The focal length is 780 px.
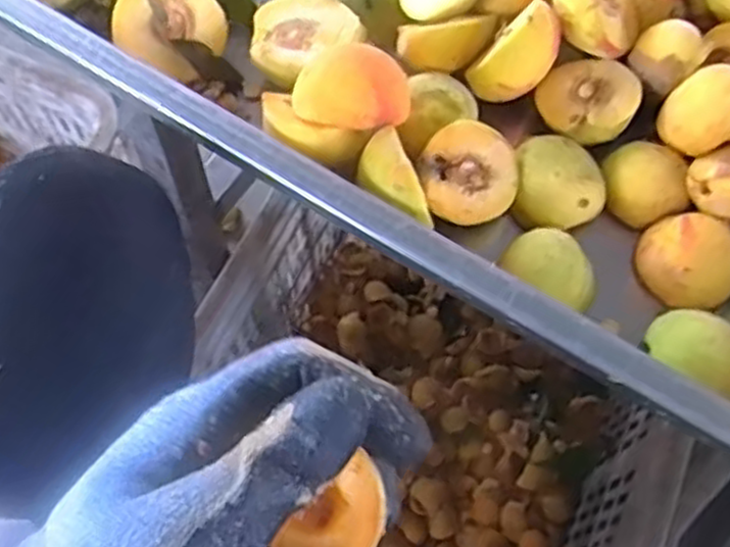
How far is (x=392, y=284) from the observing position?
0.83 metres

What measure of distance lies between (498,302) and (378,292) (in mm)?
416

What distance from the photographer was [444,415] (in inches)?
30.73

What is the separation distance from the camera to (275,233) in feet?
2.06

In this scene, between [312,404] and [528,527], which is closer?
[312,404]

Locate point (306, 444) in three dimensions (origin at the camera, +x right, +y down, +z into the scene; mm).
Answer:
(-16, 46, 212)

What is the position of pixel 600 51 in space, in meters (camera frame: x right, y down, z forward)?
(0.142, -0.134, 0.467)

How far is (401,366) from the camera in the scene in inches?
31.37

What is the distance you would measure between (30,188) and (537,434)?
54.0 cm

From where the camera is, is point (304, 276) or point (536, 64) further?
point (304, 276)

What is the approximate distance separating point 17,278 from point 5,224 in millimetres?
30

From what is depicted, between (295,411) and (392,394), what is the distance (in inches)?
1.37

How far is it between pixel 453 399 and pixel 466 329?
7.9 cm

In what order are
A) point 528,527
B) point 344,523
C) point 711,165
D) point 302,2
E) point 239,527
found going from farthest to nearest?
point 528,527 → point 302,2 → point 711,165 → point 344,523 → point 239,527

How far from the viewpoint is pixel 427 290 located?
2.718 ft

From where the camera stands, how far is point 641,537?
0.52m

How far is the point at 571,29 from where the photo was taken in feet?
1.53

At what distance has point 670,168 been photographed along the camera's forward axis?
1.484 ft

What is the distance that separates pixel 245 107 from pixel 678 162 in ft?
0.89

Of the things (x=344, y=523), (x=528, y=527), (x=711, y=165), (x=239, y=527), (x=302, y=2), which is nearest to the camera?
(x=239, y=527)

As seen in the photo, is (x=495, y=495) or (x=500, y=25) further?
(x=495, y=495)

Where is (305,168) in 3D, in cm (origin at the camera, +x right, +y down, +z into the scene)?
(-3.3, -5.8, 43.1)

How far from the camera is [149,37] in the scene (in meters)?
0.49
